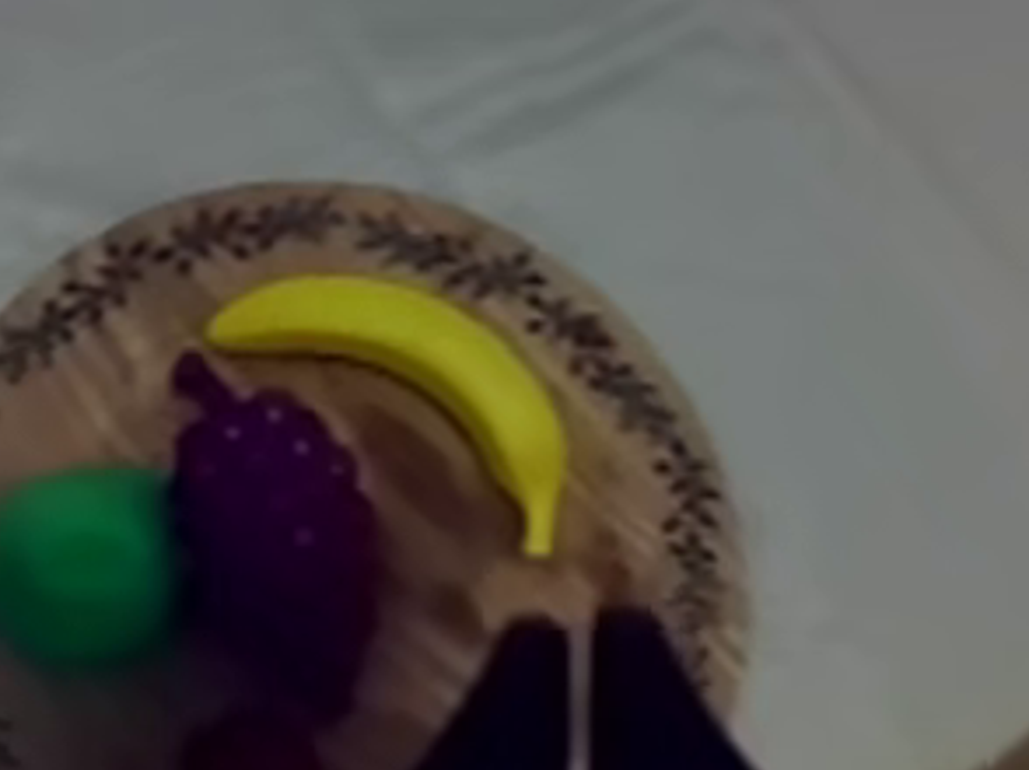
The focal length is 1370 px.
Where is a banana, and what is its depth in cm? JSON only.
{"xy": [362, 320], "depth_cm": 47.7}
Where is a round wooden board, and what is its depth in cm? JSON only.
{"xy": [61, 743], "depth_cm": 40.9}
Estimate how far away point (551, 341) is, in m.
0.521
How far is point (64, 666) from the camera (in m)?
0.420
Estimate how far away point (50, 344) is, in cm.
46.5
